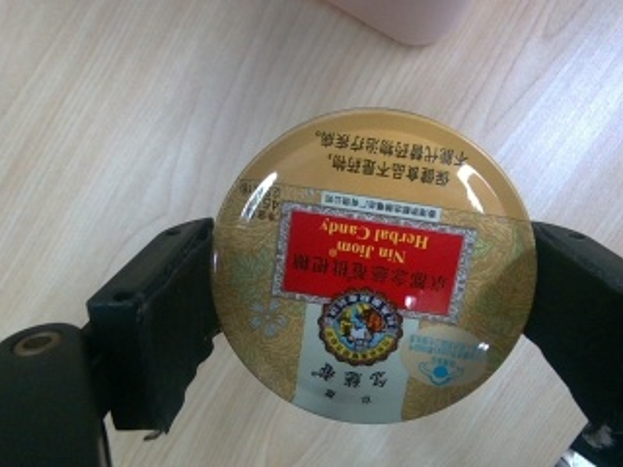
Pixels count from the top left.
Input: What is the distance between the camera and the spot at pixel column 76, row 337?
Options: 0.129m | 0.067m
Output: 0.067m
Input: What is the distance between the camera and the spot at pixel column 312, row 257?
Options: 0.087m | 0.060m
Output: 0.087m
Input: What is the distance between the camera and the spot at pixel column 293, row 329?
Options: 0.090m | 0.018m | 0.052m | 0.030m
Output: 0.090m
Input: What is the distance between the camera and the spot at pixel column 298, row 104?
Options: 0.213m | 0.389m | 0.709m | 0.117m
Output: 0.213m
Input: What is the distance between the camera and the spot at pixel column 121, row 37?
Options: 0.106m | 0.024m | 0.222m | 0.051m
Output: 0.222m
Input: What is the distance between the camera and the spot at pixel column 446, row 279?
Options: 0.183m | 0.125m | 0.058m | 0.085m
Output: 0.085m
